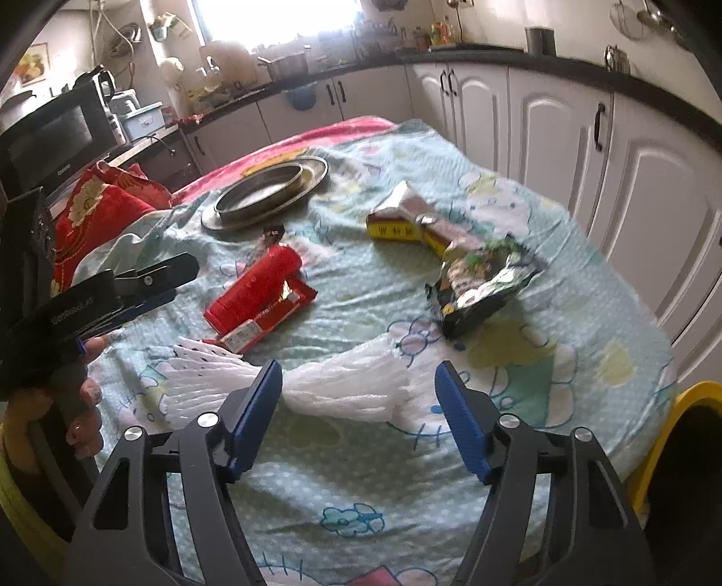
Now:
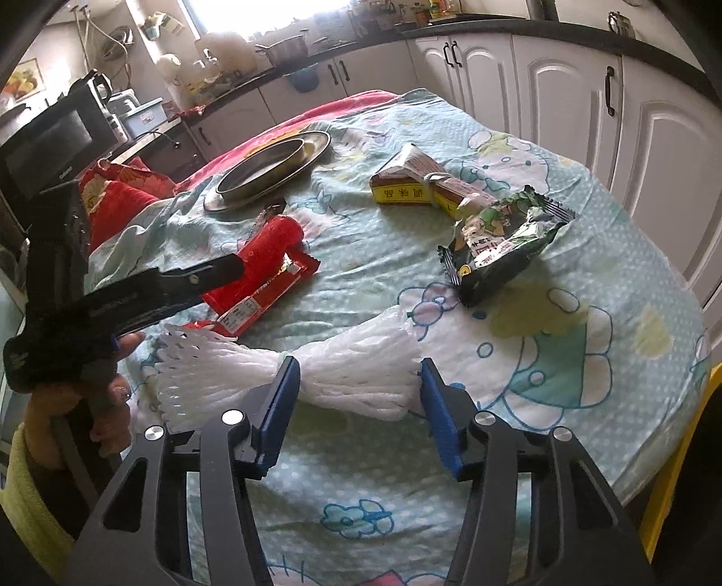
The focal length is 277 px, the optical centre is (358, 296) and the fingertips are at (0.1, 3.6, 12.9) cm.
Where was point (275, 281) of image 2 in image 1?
[275, 308]
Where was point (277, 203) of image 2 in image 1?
[276, 230]
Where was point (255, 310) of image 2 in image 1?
[257, 333]
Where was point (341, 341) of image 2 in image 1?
[335, 360]
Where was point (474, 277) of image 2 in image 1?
[456, 316]
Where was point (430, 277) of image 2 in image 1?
[417, 312]
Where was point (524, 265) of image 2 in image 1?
[501, 305]
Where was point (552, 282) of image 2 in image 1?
[525, 320]
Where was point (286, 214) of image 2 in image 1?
[285, 242]
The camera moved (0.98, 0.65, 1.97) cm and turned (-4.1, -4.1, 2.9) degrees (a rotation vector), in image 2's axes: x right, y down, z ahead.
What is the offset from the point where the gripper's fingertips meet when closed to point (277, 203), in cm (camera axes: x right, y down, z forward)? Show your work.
In image 1: (276, 230)
Lens distortion: too large to triangulate
Depth by eye ≈ 24.6 cm
Right of the camera ≈ -7.7 cm
Down from the camera ≈ -8.9 cm
Offset = (right, down, depth) - fingertips = (-7.7, -8.9, 24.6) - (0.1, 3.6, 12.9) = (-7.8, -12.5, 11.7) cm
Would the fingertips close on that exact spot? no
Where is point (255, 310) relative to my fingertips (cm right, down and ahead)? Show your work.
In image 1: (257, 333)
Lens distortion: small
Without the rotation = (257, 333) rotated by (4.1, 4.1, -2.9) degrees = (281, 317)
Disparity in x = 281 - 255 = 26 px
Pixels from centre = 281 - 358 = -77 px
Depth = (focal length * move right - pixels from centre * move ahead) / disparity = (277 * 0.98 - (-77) * 1.97) / 26 = (271.46 - (-151.69)) / 26 = 423.15 / 26 = 16.3 cm
Right of the camera ≈ -6.4 cm
Down from the camera ≈ 0.9 cm
Offset = (right, down, depth) - fingertips = (-6.4, 0.9, 16.3) - (0.1, 3.6, 12.9) = (-6.5, -2.7, 3.4) cm
Would the fingertips close on that exact spot? no
